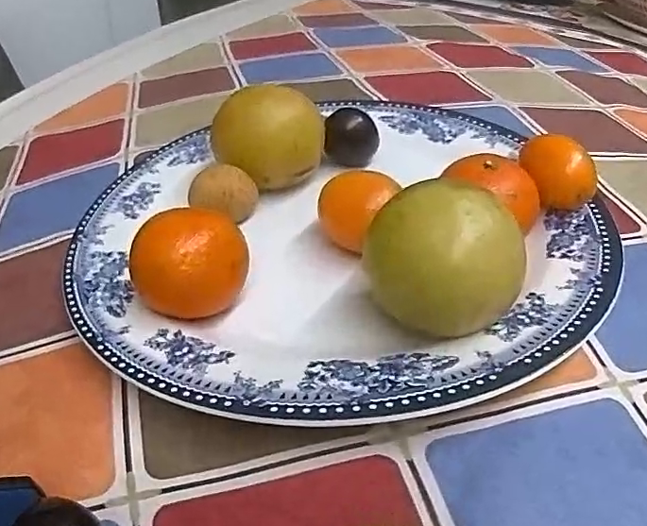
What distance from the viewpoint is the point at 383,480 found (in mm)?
144

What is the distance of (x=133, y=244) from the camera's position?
18.9 cm

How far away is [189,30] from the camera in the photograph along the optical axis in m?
0.56

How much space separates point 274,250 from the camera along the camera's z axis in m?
0.22

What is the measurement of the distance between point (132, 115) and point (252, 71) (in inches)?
3.86

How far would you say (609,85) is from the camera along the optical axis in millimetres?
408

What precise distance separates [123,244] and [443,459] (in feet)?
0.49

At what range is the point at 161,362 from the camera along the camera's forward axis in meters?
0.17

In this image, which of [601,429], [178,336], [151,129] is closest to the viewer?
[601,429]

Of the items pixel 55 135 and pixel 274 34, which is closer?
pixel 55 135

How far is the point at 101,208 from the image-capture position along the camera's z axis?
0.808ft

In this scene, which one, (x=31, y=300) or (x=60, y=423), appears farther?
(x=31, y=300)

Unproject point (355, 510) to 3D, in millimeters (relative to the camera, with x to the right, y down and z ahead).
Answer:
(8, 62, 137)

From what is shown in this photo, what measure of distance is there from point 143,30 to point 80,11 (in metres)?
0.17

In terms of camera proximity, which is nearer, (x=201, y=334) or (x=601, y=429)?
(x=601, y=429)

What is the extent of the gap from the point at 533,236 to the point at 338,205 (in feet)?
0.25

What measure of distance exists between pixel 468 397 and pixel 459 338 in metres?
0.03

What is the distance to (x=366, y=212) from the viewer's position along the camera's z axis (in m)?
0.20

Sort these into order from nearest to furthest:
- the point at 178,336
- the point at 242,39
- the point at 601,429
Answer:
the point at 601,429 < the point at 178,336 < the point at 242,39

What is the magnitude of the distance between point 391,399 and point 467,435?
0.03 m

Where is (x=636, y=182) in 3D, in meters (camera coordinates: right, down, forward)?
(0.159, -0.051, 0.275)

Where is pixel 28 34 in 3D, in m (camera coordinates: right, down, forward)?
(-0.538, -0.457, 0.926)

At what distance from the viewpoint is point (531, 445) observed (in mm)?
150
